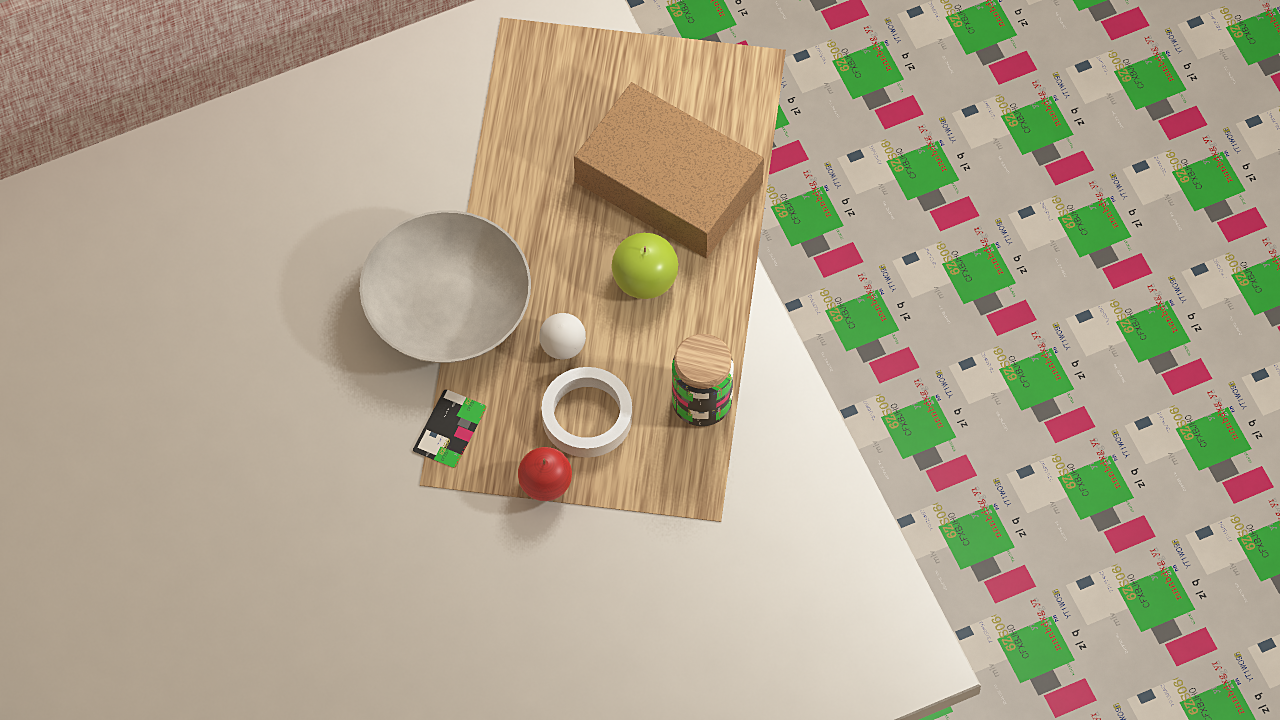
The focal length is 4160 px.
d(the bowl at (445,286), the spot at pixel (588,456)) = 1ft
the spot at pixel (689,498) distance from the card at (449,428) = 1ft
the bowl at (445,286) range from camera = 16ft
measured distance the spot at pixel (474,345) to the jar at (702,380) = 1ft
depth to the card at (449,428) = 15ft
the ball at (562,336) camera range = 15ft
